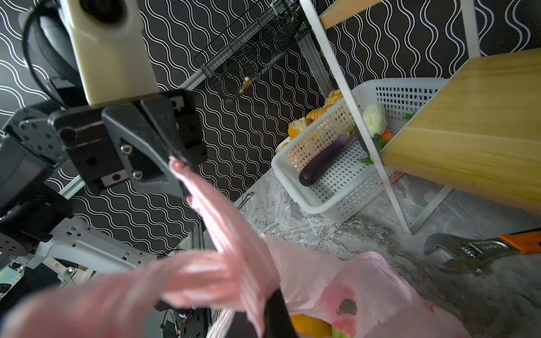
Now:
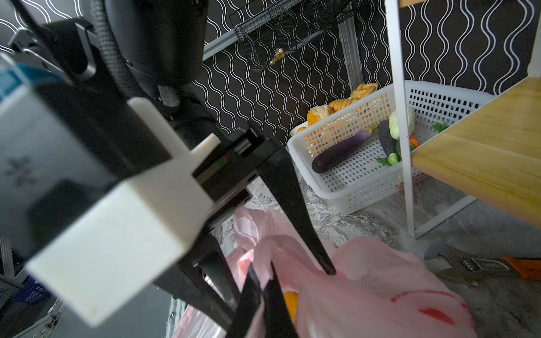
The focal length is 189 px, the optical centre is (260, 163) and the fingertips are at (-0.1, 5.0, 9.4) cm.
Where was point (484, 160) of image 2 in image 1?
[447, 147]
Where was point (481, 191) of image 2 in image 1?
[451, 179]
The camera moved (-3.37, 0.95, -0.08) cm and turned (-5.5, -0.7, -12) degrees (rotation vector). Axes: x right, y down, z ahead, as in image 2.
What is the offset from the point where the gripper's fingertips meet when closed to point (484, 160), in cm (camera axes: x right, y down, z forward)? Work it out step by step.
Match in image 1: (447, 147)
Lens distortion: small
With the camera's turn undone = (447, 147) rotated by (5.5, 0.7, 12) degrees = (453, 169)
Disparity in x = 453 - 484 = -31 px
Pixels from centre = 453 - 260 = 193 px
Depth = (focal length × move right - pixels from centre × move ahead) / disparity = (189 × (-3.37) - 193 × (-0.08)) / (-31) = (-636.93 - (-15.44)) / (-31) = -621.49 / (-31) = 20.0 cm
Right of the camera = (x - centre x) × depth / focal length = (484 - 260) × 20.0 / 189 = 23.7 cm
Down from the camera = (y - centre y) × depth / focal length = (160 - 163) × 20.0 / 189 = -0.3 cm
Offset = (right, down, depth) - fingertips = (23.7, -0.3, 20.0) - (-0.1, 5.0, 9.4) = (23.8, -5.3, 10.6) cm
Between the fingers? no
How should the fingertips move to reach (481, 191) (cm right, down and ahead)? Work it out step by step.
Match in image 1: (451, 179)
Lens distortion: small
With the camera's turn undone = (451, 179) rotated by (5.5, 0.7, 12) degrees = (447, 201)
Disparity in x = 447 - 481 = -34 px
Pixels from centre = 447 - 260 = 187 px
Depth = (focal length × move right - pixels from centre × move ahead) / disparity = (189 × (-3.37) - 187 × (-0.08)) / (-34) = (-636.93 - (-14.96)) / (-34) = -621.97 / (-34) = 18.3 cm
Right of the camera = (x - centre x) × depth / focal length = (481 - 260) × 18.3 / 189 = 21.4 cm
Down from the camera = (y - centre y) × depth / focal length = (191 - 163) × 18.3 / 189 = 2.7 cm
Offset = (right, down, depth) - fingertips = (21.4, 2.7, 18.3) - (-0.1, 5.0, 9.4) = (21.5, -2.3, 8.9) cm
Between the fingers? no
